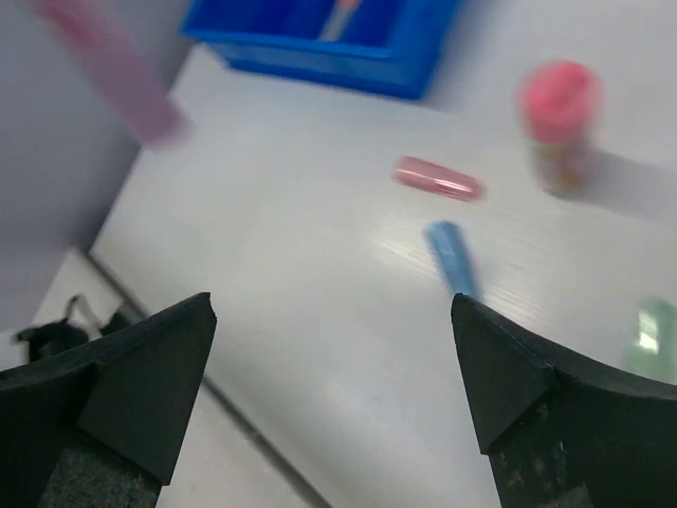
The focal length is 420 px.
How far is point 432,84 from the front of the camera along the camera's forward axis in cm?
42.9

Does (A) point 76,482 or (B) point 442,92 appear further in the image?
(B) point 442,92

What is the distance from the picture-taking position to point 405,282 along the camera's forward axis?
39.5 centimetres

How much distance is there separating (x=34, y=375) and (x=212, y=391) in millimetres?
444

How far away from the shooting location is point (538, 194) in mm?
352

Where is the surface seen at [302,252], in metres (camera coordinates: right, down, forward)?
(-0.051, 0.002, 0.463)

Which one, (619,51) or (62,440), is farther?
(619,51)

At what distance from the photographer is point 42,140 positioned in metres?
0.616

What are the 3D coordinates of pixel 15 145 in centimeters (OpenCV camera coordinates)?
(-48.1, -15.3, 59.3)

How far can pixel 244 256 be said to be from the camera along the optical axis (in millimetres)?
504

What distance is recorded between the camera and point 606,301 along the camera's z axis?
0.310 m

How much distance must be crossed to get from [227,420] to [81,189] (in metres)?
0.479

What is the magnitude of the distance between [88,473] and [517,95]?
411 millimetres

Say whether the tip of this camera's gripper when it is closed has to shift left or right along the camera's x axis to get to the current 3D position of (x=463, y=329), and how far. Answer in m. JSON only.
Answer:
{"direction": "right", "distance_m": 0.043}

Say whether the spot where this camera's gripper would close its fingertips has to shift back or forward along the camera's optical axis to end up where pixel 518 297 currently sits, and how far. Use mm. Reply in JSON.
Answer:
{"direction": "forward", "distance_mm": 193}

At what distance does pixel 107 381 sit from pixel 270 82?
21.10 inches

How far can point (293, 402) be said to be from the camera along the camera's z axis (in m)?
0.426

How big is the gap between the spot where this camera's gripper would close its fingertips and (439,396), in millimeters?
247

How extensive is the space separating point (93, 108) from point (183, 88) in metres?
0.147

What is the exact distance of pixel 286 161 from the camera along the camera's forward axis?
1.662ft

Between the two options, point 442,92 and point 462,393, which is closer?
point 462,393

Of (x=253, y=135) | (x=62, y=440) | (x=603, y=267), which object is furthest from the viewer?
(x=253, y=135)

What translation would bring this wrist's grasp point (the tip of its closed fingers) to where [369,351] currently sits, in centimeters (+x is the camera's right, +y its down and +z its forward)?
(2.7, 7.7, 24.8)

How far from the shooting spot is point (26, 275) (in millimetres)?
672

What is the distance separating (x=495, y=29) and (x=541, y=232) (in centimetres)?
21.5

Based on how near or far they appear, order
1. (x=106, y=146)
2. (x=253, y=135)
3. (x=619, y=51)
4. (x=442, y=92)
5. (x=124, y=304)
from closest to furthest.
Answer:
1. (x=619, y=51)
2. (x=442, y=92)
3. (x=253, y=135)
4. (x=124, y=304)
5. (x=106, y=146)

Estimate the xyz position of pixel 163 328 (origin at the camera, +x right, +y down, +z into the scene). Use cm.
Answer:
(-4.9, 2.1, 11.0)
